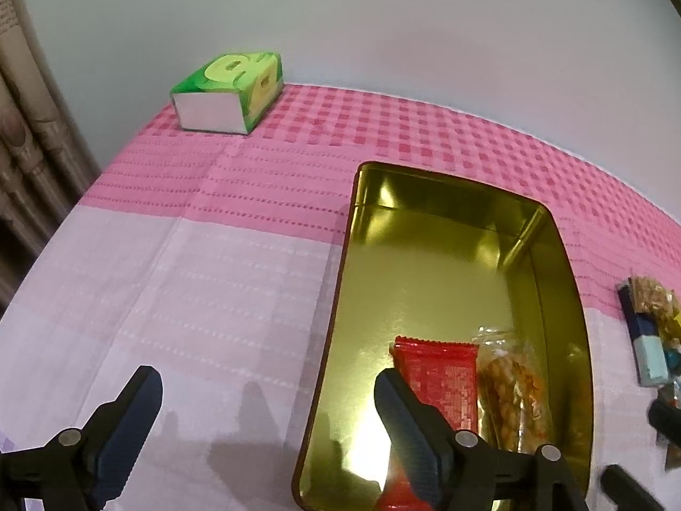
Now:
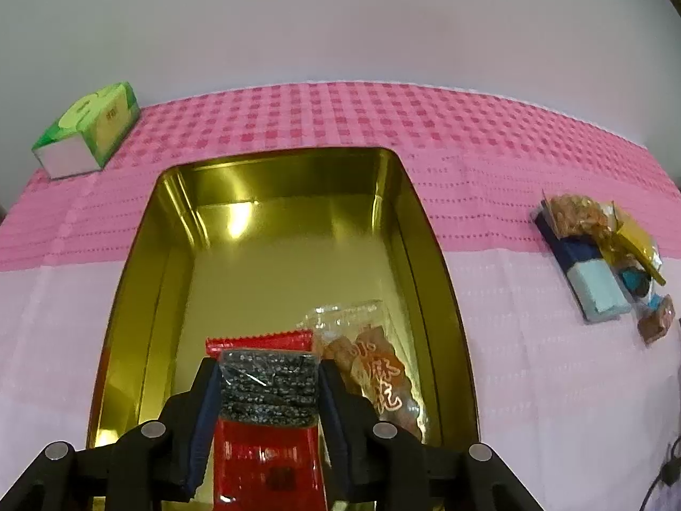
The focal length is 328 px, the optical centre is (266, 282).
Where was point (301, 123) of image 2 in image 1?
[451, 149]
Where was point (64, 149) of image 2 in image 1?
[211, 102]
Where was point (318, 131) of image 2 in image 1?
[465, 162]
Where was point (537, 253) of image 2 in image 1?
[617, 319]
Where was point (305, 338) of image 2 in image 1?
[473, 351]
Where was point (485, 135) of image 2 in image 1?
[590, 204]
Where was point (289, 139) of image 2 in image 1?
[442, 162]
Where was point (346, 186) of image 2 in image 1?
[499, 225]
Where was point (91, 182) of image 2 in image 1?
[236, 144]
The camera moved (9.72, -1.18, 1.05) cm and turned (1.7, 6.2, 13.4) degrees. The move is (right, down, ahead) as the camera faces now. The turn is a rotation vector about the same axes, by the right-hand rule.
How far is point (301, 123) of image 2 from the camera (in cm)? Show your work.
In image 1: (451, 149)
Lens distortion: too large to triangulate
Depth ~ 32.0 cm
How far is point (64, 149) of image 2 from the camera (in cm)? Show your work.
In image 1: (211, 102)
Lens distortion: too large to triangulate
Depth ~ 30.7 cm
